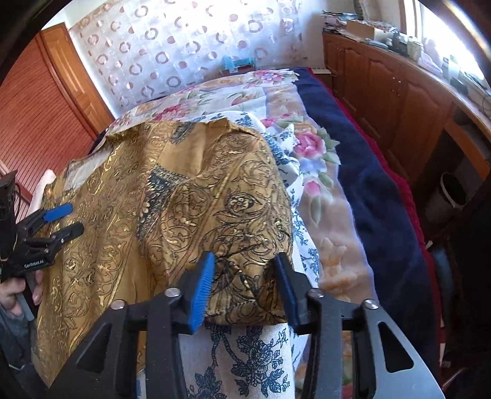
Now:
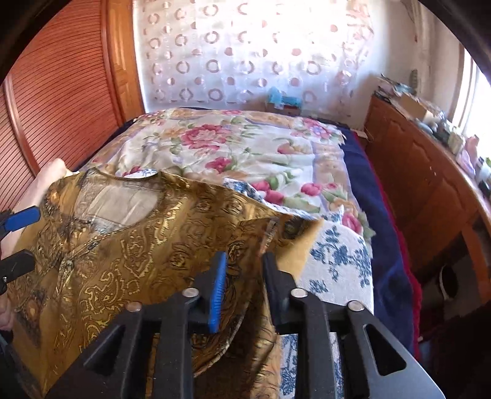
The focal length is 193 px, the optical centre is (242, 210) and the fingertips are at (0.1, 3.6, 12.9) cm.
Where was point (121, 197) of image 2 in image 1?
[89, 165]
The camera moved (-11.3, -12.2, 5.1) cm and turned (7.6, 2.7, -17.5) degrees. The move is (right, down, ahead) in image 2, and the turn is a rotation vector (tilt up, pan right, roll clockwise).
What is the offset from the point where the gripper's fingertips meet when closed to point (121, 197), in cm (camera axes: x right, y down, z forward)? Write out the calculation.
Match in image 1: (89, 165)
Lens distortion: too large to triangulate
Depth by eye ≈ 24.5 cm
Right of the camera ≈ -18.1 cm
Down from the camera ≈ -2.0 cm
From the fingertips = (right, down, depth) − fingertips = (-18.1, -2.0, 24.5) − (0.1, 3.6, 12.9) = (-18.2, -5.6, 11.6) cm
Would the fingertips close on that exact spot? no
